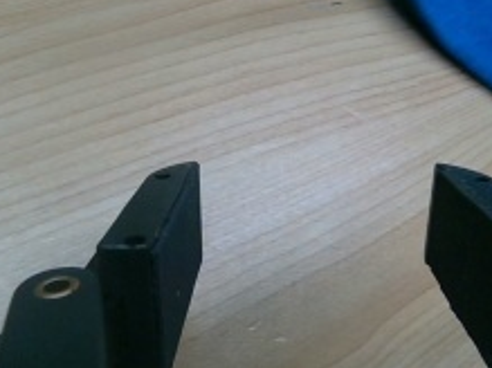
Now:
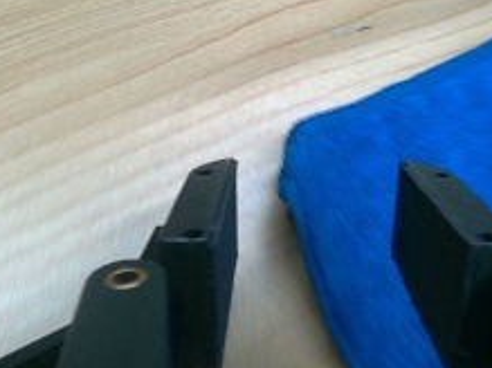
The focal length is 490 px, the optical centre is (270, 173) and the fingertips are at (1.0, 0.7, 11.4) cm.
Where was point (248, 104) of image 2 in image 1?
[236, 49]
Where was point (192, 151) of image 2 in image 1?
[191, 78]
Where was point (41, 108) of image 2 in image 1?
[71, 38]
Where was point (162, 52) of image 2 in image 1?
[169, 7]
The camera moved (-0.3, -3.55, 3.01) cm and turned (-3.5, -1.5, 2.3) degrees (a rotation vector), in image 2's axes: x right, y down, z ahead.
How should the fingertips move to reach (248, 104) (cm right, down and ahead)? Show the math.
Match in image 1: (236, 49)
Lens distortion: small
With the camera's turn undone = (236, 49) rotated by (3.5, 1.5, -2.3) degrees = (243, 18)
Disparity in y = 18 - 104 = -86 px
Pixels from centre = 18 - 173 = -155 px
Depth = (focal length × move down - pixels from centre × move ahead) / disparity = (490 × (-3.55) - (-155) × 3.01) / (-86) = (-1739.5 - (-466.55)) / (-86) = -1272.95 / (-86) = 14.8 cm
Right of the camera = (x - centre x) × depth / focal length = (248 - 270) × 14.8 / 490 = -0.7 cm
Down from the camera = (y - centre y) × depth / focal length = (104 - 173) × 14.8 / 490 = -2.1 cm
From the fingertips = (right, down, depth) - fingertips = (-0.7, -2.1, 14.8) - (1.0, 0.7, 11.4) = (-1.7, -2.8, 3.4) cm
Between the fingers? no
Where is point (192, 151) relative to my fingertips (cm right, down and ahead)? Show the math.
Match in image 1: (191, 78)
Lens distortion: small
With the camera's turn undone = (191, 78) rotated by (3.5, 1.5, -2.3) degrees = (199, 50)
Disparity in y = 50 - 151 = -101 px
Pixels from centre = 50 - 173 = -123 px
Depth = (focal length × move down - pixels from centre × move ahead) / disparity = (490 × (-3.55) - (-123) × 3.01) / (-101) = (-1739.5 - (-370.23)) / (-101) = -1369.27 / (-101) = 13.6 cm
Right of the camera = (x - centre x) × depth / focal length = (192 - 270) × 13.6 / 490 = -2.2 cm
Down from the camera = (y - centre y) × depth / focal length = (151 - 173) × 13.6 / 490 = -0.6 cm
From the fingertips = (right, down, depth) - fingertips = (-2.2, -0.6, 13.6) - (1.0, 0.7, 11.4) = (-3.2, -1.3, 2.2) cm
Between the fingers? no
